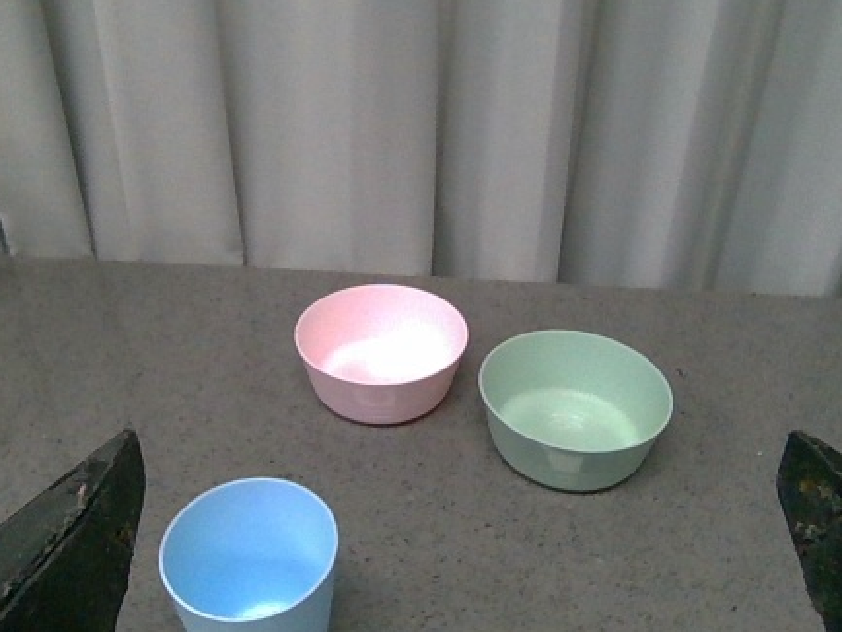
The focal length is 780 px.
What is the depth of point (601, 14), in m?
0.601
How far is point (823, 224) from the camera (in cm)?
64.8
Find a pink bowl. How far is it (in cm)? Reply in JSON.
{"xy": [384, 347], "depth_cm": 58.7}
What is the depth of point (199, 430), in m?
0.516
